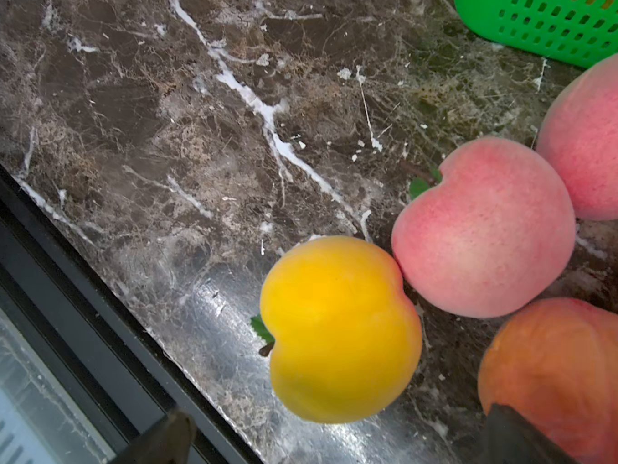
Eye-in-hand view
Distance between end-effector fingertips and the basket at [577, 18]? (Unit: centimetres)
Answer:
21.5 centimetres
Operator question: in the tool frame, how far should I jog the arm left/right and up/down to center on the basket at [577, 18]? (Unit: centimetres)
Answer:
right by 12.3 centimetres, up by 11.7 centimetres
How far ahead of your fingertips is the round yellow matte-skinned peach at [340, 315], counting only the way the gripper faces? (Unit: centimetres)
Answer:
3.7 centimetres
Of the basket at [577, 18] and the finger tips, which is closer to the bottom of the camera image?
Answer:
the finger tips
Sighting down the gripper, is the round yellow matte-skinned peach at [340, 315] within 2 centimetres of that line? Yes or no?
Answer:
yes
